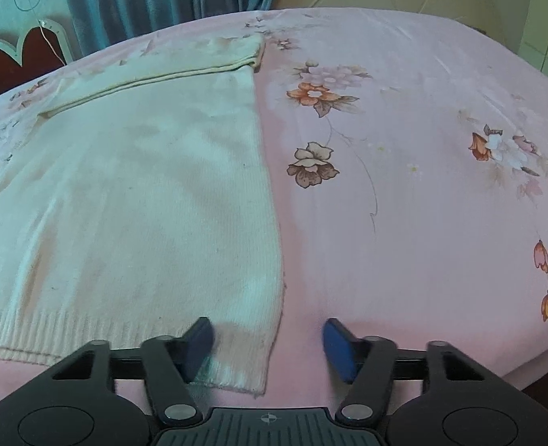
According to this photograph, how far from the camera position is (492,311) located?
15.4 centimetres

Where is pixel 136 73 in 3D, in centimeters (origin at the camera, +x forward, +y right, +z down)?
(42.5, -22.5, -25.7)

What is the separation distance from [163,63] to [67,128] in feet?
0.655

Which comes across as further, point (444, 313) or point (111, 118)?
point (111, 118)

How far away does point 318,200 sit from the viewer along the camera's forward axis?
217 millimetres

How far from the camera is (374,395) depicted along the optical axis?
6.0 centimetres

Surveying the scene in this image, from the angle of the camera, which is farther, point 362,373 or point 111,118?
point 111,118

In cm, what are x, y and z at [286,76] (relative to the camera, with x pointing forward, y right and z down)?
(36.6, 1.7, -19.4)

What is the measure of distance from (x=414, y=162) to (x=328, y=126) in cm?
8.8

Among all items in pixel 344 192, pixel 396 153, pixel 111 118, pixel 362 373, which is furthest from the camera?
pixel 111 118

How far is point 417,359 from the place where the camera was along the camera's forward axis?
7.8cm

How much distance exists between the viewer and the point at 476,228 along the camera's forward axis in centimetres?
19.7

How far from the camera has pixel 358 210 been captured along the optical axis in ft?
0.689

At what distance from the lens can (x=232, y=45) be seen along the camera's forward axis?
46.7 centimetres

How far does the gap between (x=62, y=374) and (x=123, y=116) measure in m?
0.343

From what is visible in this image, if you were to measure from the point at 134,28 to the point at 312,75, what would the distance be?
1.618 metres

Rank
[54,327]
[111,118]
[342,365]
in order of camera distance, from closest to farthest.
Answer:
1. [342,365]
2. [54,327]
3. [111,118]

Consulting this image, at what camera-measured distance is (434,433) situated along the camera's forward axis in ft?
0.141

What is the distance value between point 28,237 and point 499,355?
1.225ft

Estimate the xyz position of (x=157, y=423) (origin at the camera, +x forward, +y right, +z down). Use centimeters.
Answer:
(5.2, -2.6, 4.4)

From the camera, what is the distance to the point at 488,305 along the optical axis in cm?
15.7

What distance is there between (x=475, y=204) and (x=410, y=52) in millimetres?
375

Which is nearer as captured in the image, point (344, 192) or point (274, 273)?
point (274, 273)
